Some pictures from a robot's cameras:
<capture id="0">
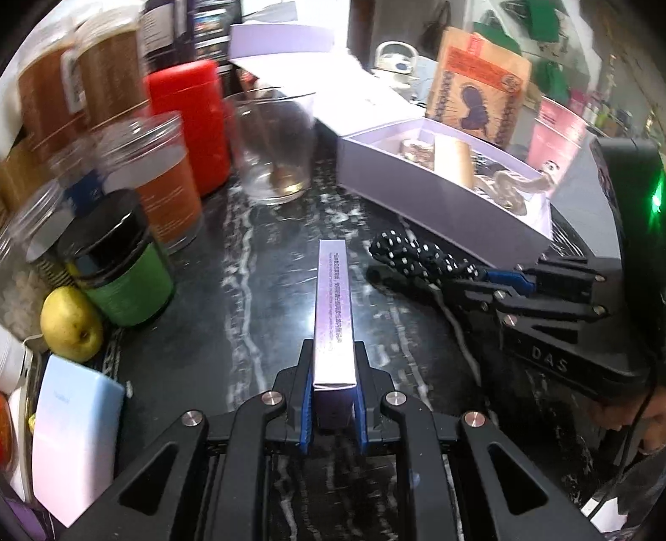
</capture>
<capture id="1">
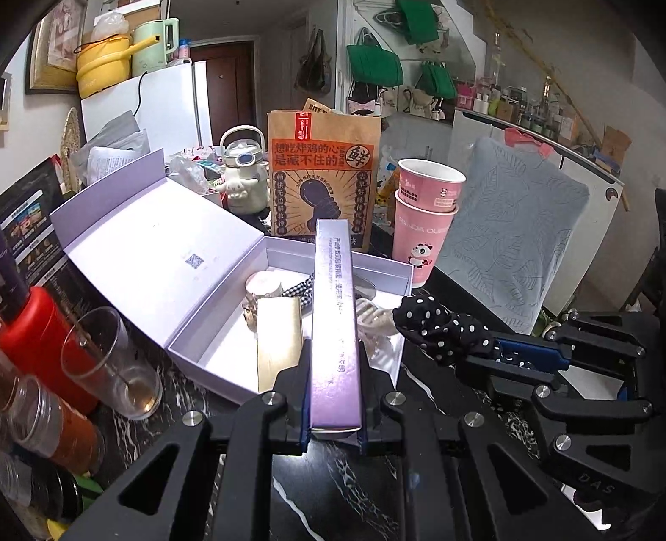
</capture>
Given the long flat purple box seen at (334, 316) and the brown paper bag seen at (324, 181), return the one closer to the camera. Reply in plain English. Of the long flat purple box seen at (334, 316) and the brown paper bag seen at (324, 181), the lower depth value goes to the long flat purple box.
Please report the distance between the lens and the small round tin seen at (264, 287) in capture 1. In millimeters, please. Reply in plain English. The distance from the camera to the small round tin seen at (264, 287) in capture 1 is 345mm.
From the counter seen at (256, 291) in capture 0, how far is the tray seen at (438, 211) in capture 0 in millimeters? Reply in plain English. The actual distance between the counter seen at (256, 291) in capture 0 and the tray seen at (438, 211) in capture 0 is close to 174mm.
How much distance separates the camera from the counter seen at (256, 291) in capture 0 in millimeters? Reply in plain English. The counter seen at (256, 291) in capture 0 has a depth from the camera of 183mm.
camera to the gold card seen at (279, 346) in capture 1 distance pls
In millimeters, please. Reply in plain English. The distance from the camera to the gold card seen at (279, 346) in capture 1 is 238mm.
